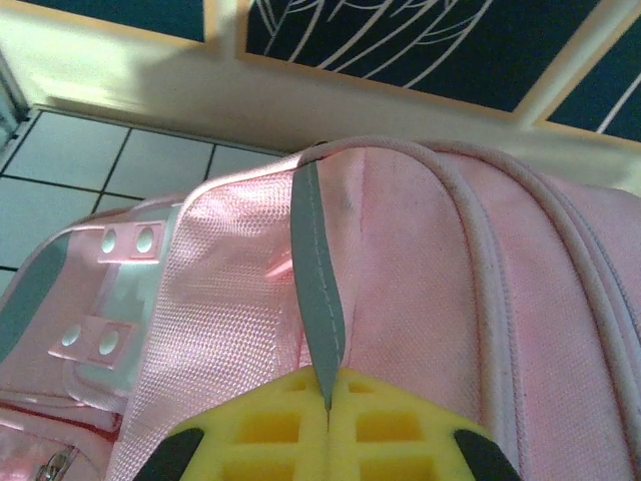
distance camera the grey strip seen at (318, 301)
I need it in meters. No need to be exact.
It's about 0.10 meters away.
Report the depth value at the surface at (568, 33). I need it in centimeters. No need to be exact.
Close to 38 centimeters.
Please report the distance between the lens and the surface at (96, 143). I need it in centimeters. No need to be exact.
45 centimeters or so.
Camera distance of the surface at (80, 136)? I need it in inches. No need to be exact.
It's 18 inches away.
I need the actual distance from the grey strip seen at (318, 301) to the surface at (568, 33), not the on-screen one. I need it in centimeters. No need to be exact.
They're about 42 centimeters apart.
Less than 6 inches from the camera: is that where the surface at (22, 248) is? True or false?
false
